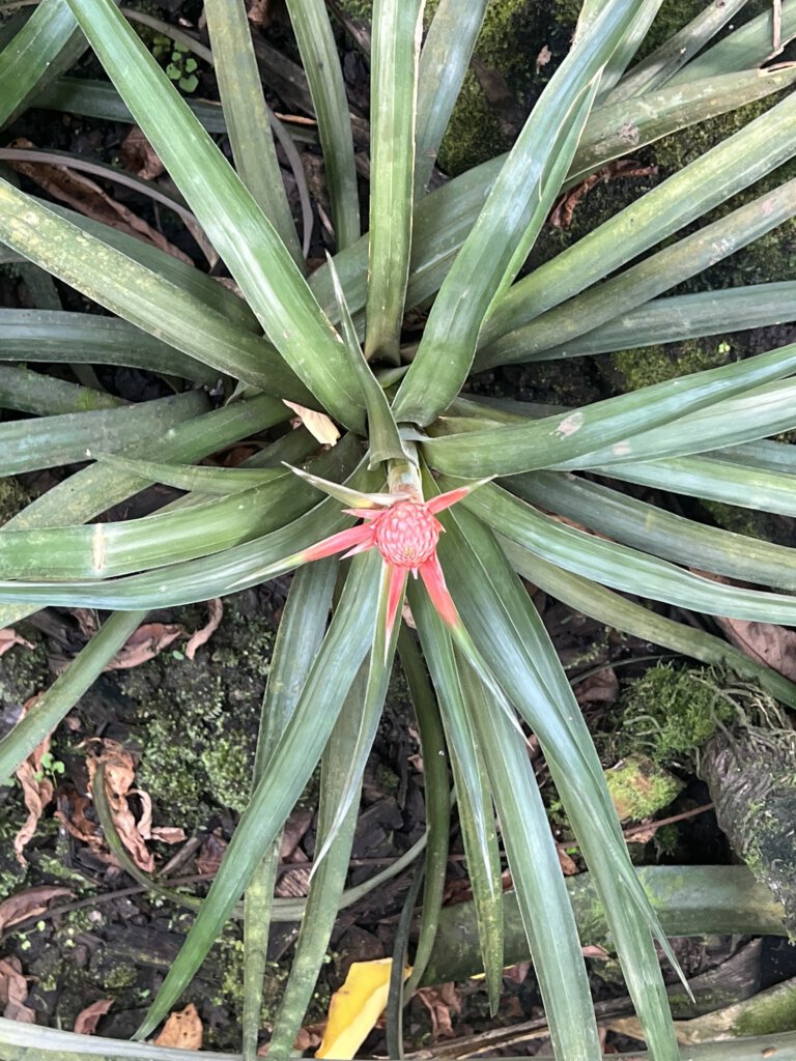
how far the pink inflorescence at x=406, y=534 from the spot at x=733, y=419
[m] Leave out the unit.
0.301
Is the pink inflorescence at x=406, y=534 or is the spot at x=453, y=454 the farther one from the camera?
spot at x=453, y=454
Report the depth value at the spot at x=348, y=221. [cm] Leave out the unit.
106.7
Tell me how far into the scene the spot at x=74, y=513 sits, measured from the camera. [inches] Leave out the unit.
38.5
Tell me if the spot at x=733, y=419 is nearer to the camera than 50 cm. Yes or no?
no
